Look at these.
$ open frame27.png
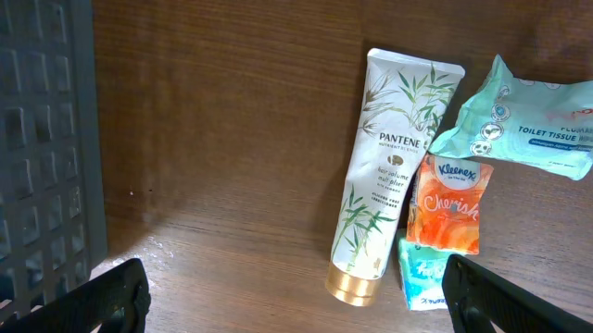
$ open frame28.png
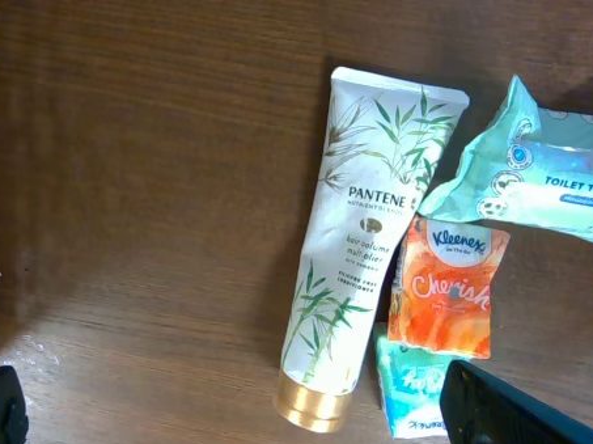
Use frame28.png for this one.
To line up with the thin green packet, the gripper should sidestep right.
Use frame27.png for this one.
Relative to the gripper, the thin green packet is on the right.
